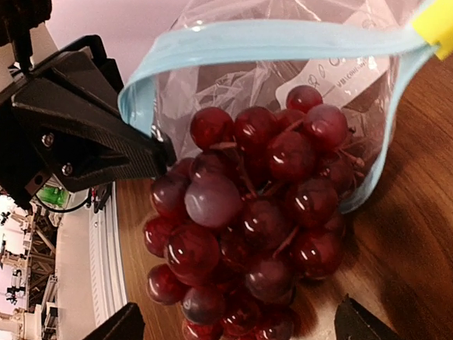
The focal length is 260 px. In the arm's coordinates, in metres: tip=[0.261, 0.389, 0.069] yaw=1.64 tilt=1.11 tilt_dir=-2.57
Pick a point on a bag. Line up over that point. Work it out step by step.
Bag: pixel (238, 50)
Spot straight below the gripper: (310, 310)
Error right in the picture ≈ 0.046 m, ignoring height (the point only appears left of the landing spot because of the viewpoint)
Error up in the picture ≈ 0.067 m
Picture right, in the arm's axes = (cos(yaw), sin(yaw)) = (cos(1.64), sin(1.64)) = (-0.069, 0.998)
Picture up, in the arm's axes = (-sin(yaw), cos(yaw)) = (-0.998, -0.069)
Move = error right × picture right + error up × picture up = 0.046 × (-0.069, 0.998) + 0.067 × (-0.998, -0.069) = (-0.070, 0.041) m
Target = tip + move = (0.261, 0.389) + (-0.070, 0.041) = (0.191, 0.430) m
Distance to move = √((-0.070)² + 0.041²) = 0.081 m
Lined up to begin with (within 0.02 m)? 0.081 ≥ 0.02, so no
